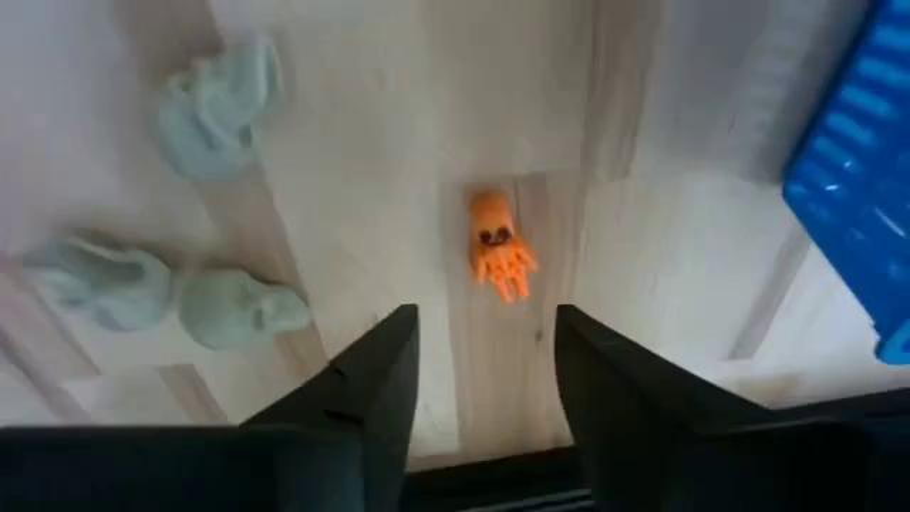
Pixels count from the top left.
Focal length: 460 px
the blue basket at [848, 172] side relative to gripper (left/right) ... Right.
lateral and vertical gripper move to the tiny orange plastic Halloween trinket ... Right 0.4 cm, up 0.7 cm.
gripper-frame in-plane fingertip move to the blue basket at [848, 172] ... Right 9.1 cm, up 3.4 cm.
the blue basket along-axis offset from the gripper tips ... 2.1 cm.
